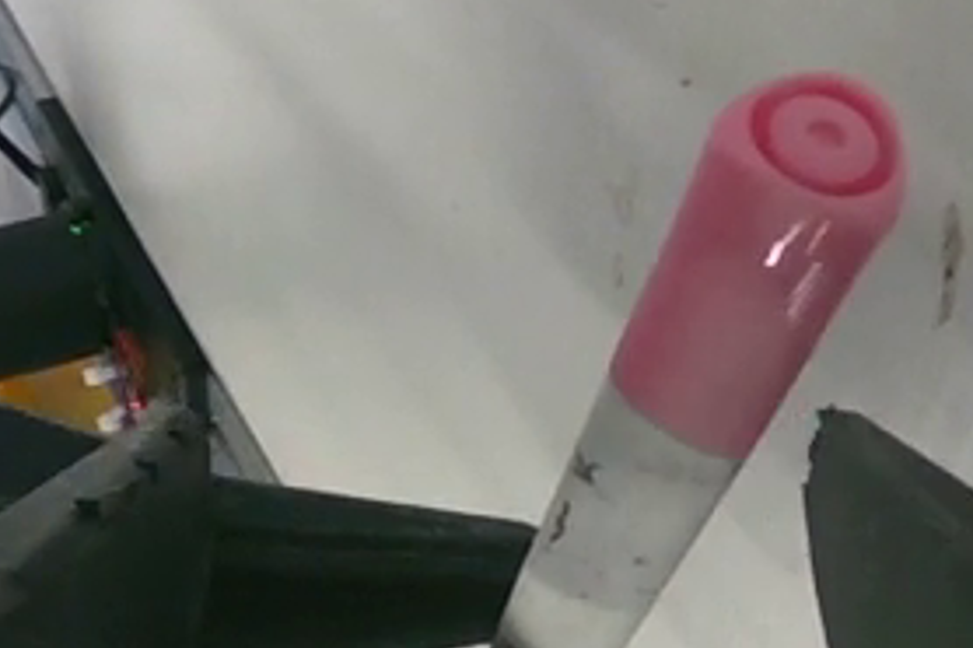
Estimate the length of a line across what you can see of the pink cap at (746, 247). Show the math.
True size ≈ 1.2 cm
Endpoints: (682, 207), (837, 303)
Apparent size = √((837 - 682)² + (303 - 207)²) = 182 px
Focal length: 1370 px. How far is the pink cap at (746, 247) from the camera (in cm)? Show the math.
Distance from the camera = focal length × true size / apparent size = 1370 × 1.2 / 182 = 9.0 cm
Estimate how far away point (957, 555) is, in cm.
9.9
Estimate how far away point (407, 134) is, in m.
0.284
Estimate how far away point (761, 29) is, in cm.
17.8
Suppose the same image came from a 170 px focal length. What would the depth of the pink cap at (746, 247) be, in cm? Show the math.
Distance from the camera = focal length × true size / apparent size = 170 × 1.2 / 182 = 1.1 cm
